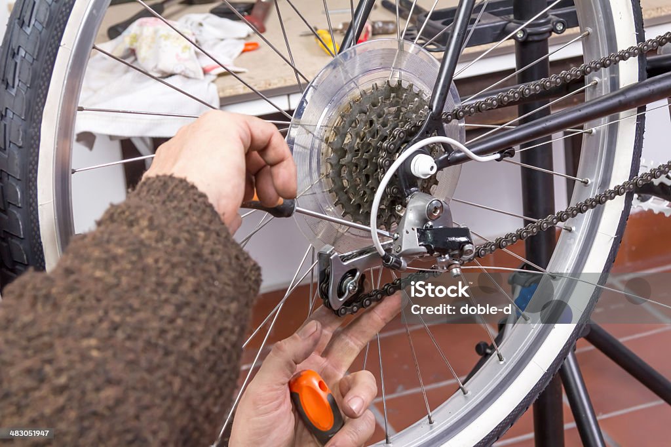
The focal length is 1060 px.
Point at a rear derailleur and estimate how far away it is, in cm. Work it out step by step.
Location: (400, 252)
Opposite edges: (319, 291), (466, 227)
Apparent span = √((466 − 319)² + (291 − 227)²) = 160 px
Physical span ≈ 11.8 cm
Depth = focal length × physical span ÷ apparent span = 1060 × 11.8 ÷ 160 = 78.2 cm
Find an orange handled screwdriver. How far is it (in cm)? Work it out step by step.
Location: (315, 404)
Opposite edges: (299, 371), (331, 437)
Apparent span = √((331 − 299)² + (437 − 371)²) = 73 px
Physical span ≈ 5.3 cm
Depth = focal length × physical span ÷ apparent span = 1060 × 5.3 ÷ 73 = 77.0 cm
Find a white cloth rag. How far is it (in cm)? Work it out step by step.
Location: (164, 65)
Opposite edges: (75, 124), (247, 25)
Apparent span = √((247 − 75)² + (124 − 25)²) = 198 px
Physical span ≈ 23.3 cm
Depth = focal length × physical span ÷ apparent span = 1060 × 23.3 ÷ 198 = 124.7 cm
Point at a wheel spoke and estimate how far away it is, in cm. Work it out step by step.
Location: (164, 113)
Opposite edges: (77, 107), (290, 121)
Apparent span = √((290 − 77)² + (121 − 107)²) = 213 px
Physical span ≈ 16.7 cm
Depth = focal length × physical span ÷ apparent span = 1060 × 16.7 ÷ 213 = 83.1 cm
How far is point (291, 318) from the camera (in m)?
1.455
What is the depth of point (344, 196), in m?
0.820
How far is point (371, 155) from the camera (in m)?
0.801
